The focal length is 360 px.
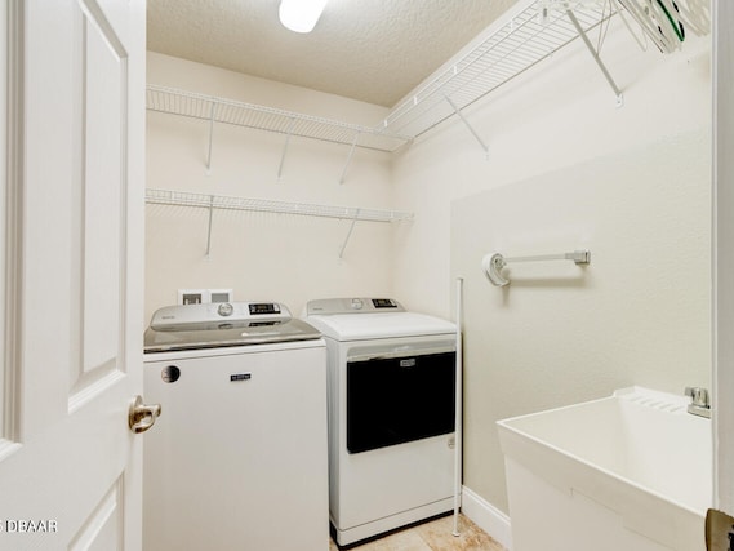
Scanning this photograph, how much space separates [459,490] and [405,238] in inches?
61.8

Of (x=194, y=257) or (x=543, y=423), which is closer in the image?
(x=543, y=423)

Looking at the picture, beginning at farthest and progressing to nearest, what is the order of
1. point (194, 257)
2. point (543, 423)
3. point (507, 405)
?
point (194, 257), point (507, 405), point (543, 423)

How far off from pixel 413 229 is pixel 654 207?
4.74 feet

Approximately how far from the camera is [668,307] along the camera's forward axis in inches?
45.7

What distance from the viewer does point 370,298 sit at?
248 cm

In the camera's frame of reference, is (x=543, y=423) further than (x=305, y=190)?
No

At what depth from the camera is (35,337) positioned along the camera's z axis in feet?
1.52

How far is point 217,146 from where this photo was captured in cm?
218

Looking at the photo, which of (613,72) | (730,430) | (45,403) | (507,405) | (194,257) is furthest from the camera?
(194,257)

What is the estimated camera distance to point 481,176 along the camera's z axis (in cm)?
194

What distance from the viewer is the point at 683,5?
99cm

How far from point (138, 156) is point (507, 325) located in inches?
62.8

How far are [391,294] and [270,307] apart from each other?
0.96 metres

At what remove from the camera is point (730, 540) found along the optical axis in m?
0.36

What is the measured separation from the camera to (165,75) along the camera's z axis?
2047 mm

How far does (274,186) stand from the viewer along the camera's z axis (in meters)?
2.32

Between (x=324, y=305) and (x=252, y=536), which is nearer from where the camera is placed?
(x=252, y=536)

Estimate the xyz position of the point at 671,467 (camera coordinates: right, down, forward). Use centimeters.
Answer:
(84, 53, 100)

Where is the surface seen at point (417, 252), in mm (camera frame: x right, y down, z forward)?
(338, -157, 2439)

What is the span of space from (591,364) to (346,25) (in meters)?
1.90

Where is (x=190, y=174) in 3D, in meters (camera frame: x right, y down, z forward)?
(-1.03, -0.59, 2.11)

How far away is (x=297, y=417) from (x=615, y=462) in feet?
3.87
